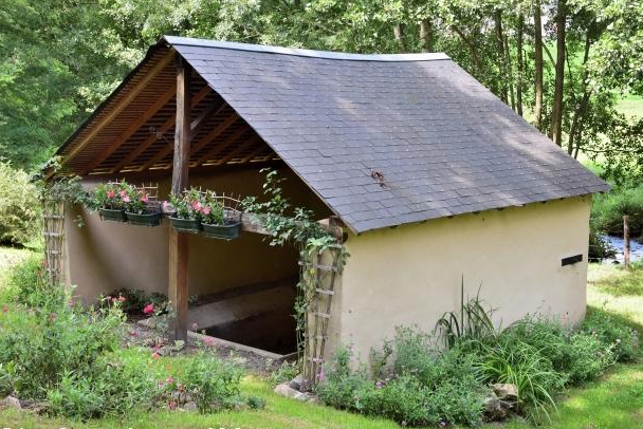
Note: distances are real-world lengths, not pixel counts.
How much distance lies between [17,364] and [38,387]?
289 mm

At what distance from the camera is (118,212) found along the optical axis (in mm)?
9452

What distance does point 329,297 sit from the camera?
7960 millimetres

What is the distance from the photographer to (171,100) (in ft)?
32.0

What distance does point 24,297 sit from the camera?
10.9 m

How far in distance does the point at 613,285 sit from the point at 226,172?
311 inches

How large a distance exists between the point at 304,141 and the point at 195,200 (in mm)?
1398

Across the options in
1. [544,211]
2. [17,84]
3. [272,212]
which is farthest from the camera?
[17,84]

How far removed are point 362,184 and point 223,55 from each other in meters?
2.32

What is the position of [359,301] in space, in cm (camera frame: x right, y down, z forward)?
(39, 92, 810)

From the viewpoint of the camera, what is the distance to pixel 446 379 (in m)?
8.20

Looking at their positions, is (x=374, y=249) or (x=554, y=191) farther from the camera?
(x=554, y=191)

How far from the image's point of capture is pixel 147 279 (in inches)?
467

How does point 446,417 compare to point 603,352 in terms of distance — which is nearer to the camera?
point 446,417

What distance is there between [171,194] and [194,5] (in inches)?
422

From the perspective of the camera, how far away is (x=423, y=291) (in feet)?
29.3

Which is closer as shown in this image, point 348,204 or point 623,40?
point 348,204

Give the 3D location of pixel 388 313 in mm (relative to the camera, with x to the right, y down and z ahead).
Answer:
(738, 1087, 8487)

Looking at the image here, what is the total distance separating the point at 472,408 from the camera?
25.4 ft

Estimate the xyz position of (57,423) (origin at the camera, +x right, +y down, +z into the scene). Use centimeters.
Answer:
(-181, 143, 527)

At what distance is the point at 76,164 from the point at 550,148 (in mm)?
6957

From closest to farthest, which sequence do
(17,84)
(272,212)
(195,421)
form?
(195,421) < (272,212) < (17,84)

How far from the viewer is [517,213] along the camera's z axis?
1024 centimetres
